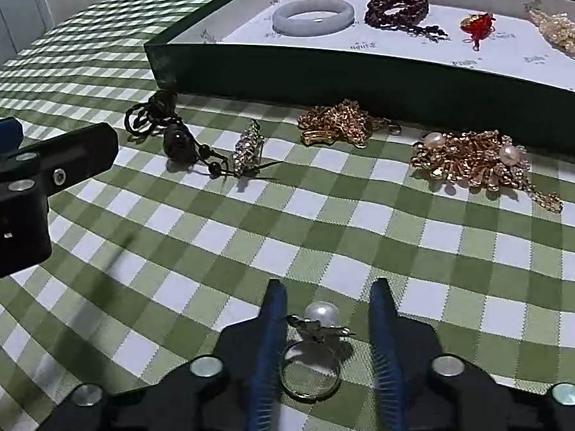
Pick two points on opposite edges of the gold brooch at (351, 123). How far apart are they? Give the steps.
Actual size ≈ 5.2 cm
Opposite edges: (297, 121), (398, 126)
Size in pixels = √((398 - 297)² + (126 - 121)²) = 101 px
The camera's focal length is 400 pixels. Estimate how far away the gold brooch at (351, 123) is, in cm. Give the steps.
Depth = focal length · actual size / size in pixels = 400 · 5.2 / 101 = 20.6 cm
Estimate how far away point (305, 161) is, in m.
0.185
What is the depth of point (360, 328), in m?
0.123
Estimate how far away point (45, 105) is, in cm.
26.9
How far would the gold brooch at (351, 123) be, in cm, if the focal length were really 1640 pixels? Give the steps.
Depth = focal length · actual size / size in pixels = 1640 · 5.2 / 101 = 84.4 cm
